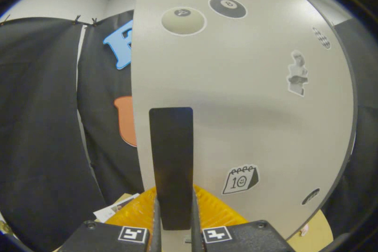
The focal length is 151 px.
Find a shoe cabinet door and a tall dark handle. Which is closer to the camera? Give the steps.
Shoe cabinet door: at (245, 113), depth ≈ 15.4 cm
Tall dark handle: at (171, 166), depth ≈ 12.0 cm
Compare the depths: 12.0 < 15.4
Closer: tall dark handle
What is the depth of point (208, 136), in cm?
15.7
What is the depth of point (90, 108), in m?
0.893
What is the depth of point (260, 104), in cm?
15.2
